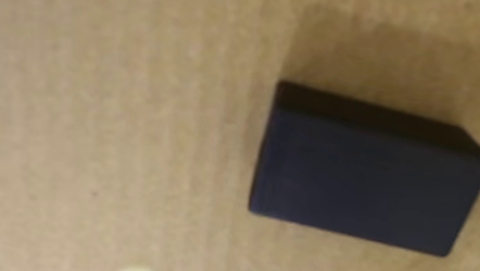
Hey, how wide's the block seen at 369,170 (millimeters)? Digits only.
21
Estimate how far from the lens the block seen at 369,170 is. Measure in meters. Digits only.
0.137
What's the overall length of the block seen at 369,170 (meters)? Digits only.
0.034
